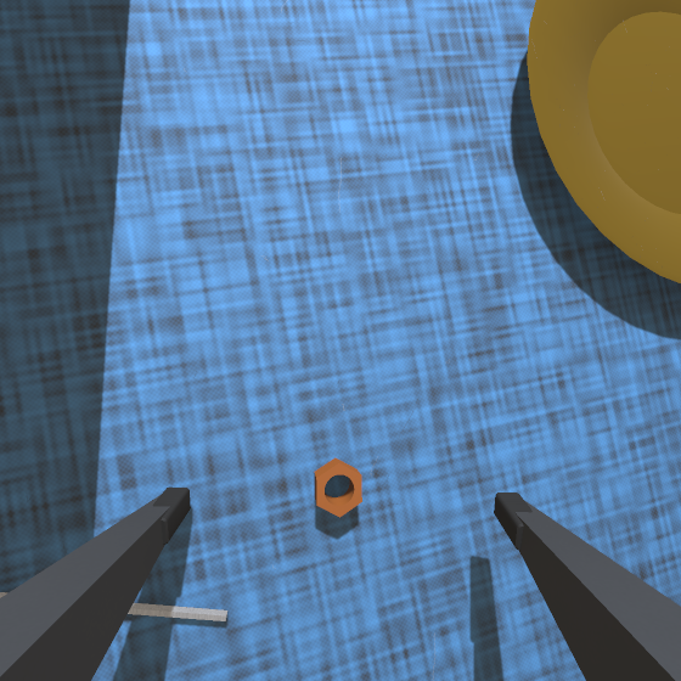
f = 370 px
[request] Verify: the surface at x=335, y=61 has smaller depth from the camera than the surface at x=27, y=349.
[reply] Nope.
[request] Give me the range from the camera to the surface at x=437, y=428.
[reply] 14.6 cm.
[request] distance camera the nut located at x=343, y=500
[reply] 13.3 cm.
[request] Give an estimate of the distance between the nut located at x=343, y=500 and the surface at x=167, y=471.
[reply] 6.3 cm.
